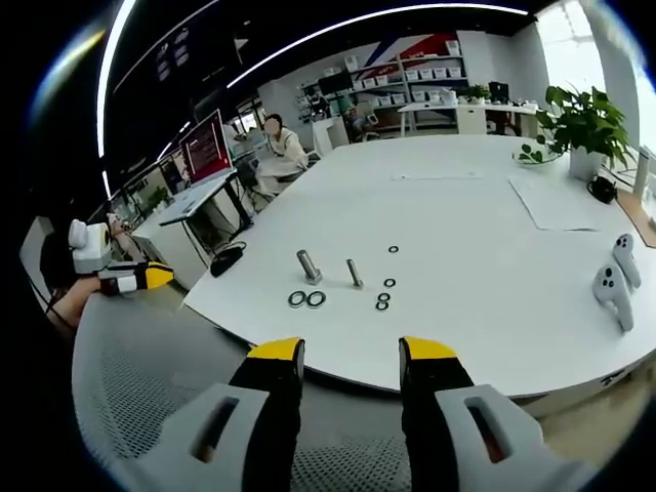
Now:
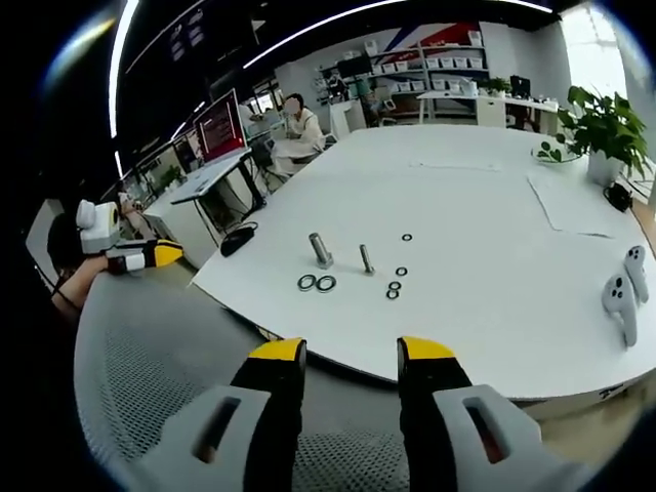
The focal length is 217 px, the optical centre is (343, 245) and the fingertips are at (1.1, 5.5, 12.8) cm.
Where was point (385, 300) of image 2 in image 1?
[374, 311]
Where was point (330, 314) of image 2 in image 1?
[322, 328]
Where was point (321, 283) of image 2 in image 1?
[311, 299]
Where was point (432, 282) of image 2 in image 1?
[420, 290]
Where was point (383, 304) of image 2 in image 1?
[373, 316]
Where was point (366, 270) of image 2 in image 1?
[354, 283]
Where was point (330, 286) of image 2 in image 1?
[320, 301]
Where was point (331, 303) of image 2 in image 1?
[322, 318]
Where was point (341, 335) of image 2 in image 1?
[334, 349]
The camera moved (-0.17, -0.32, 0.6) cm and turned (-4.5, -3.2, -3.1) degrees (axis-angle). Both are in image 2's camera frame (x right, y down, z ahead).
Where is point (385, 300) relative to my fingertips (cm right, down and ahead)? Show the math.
In image 1: (374, 311)
Lens distortion: small
Without the rotation = (374, 311) rotated by (4.5, 3.2, 3.1) degrees = (383, 295)
Disparity in y = 295 - 300 = -5 px, too small to triangulate
Depth by eye ≈ 30.9 cm
Right of the camera ≈ 6.1 cm
Down from the camera ≈ 8.1 cm
Offset = (right, down, depth) - fingertips = (6.1, 8.1, 30.9) - (1.1, 5.5, 12.8) = (5.0, 2.6, 18.1) cm
Between the fingers? no
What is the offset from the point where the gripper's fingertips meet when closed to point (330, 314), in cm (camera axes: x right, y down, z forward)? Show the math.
In image 1: (322, 328)
Lens distortion: small
Without the rotation = (322, 328) rotated by (4.5, 3.2, 3.1) degrees = (331, 308)
Disparity in y = 308 - 314 = -6 px, too small to triangulate
Depth by eye ≈ 31.7 cm
Right of the camera ≈ -2.0 cm
Down from the camera ≈ 10.4 cm
Offset = (right, down, depth) - fingertips = (-2.0, 10.4, 31.7) - (1.1, 5.5, 12.8) = (-3.1, 4.9, 18.9) cm
Between the fingers? no
